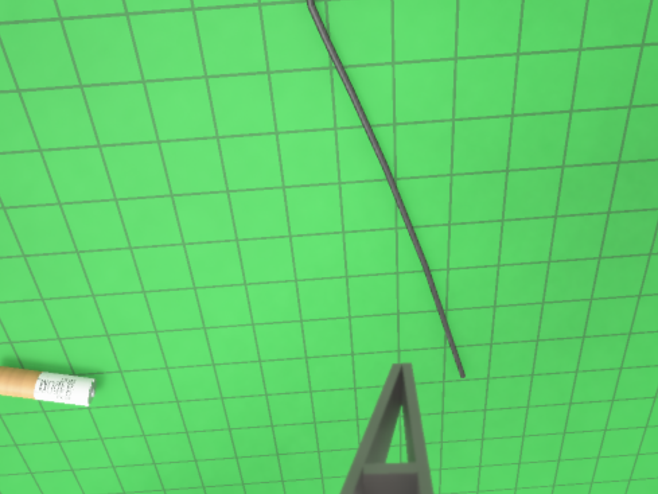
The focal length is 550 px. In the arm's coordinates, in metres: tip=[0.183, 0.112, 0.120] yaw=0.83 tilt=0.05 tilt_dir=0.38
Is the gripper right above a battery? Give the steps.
Battery: at (42, 385)
Where the gripper would land: (431, 112)
Error right in the image ≈ -0.200 m
Error up in the image ≈ -0.130 m
Image right, in the arm's axes = (cos(yaw), sin(yaw)) = (cos(0.83), sin(0.83)) = (0.675, 0.738)
Image up, in the arm's axes = (-sin(yaw), cos(yaw)) = (-0.738, 0.675)
Move = error right · image right + error up · image up = -0.200 · (0.675, 0.738) + (-0.130) · (-0.738, 0.675) = (-0.039, -0.235) m
Goal = tip + move = (0.183, 0.112) + (-0.039, -0.235) = (0.144, -0.123) m
Distance to move = √((-0.039)² + (-0.235)²) = 0.238 m
Lined up (within 0.02 m)? 0.238 ≥ 0.02, so no
